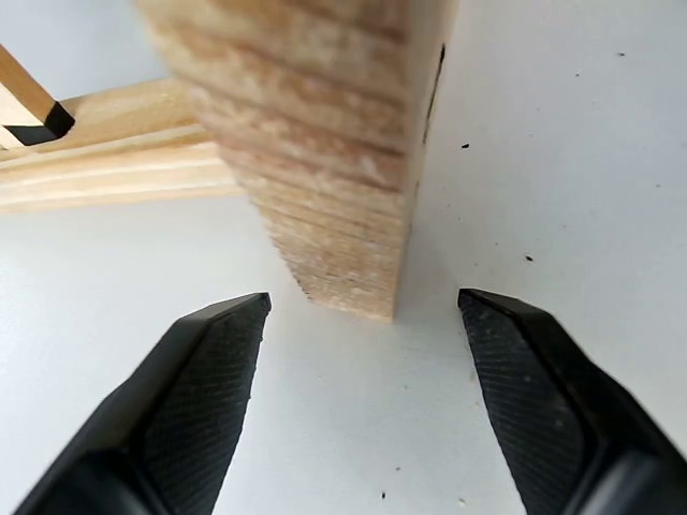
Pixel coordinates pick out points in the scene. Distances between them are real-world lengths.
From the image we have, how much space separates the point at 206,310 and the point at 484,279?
79 mm

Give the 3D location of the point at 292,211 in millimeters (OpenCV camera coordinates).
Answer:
(-12, -13, 64)

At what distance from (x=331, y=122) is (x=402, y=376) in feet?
0.242

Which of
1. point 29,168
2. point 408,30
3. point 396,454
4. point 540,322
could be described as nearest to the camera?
point 408,30

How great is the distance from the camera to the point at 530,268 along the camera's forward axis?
10.0 centimetres

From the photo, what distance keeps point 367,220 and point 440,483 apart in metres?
0.070

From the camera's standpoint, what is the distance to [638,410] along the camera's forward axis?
55 millimetres

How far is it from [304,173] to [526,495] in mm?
76

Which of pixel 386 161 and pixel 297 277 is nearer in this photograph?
pixel 386 161

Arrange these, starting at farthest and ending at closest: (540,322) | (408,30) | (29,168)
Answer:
(29,168) > (540,322) > (408,30)

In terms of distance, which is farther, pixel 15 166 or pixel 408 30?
pixel 15 166

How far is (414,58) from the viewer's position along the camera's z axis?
0.128 ft

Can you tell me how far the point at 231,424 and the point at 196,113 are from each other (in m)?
0.065

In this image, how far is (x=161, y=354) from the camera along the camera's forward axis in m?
0.062

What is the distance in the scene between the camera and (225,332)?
0.237 feet

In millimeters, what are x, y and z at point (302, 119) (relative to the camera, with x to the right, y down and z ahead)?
(-7, -23, 46)

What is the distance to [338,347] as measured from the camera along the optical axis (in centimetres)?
10.2

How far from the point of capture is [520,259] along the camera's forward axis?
0.334 feet

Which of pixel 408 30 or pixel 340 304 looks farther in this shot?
pixel 340 304

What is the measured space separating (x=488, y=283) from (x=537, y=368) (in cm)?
4.2

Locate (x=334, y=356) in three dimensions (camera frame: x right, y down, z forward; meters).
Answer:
(-0.006, 0.024, 0.101)

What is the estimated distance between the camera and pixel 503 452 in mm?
74

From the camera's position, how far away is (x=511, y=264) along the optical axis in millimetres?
101
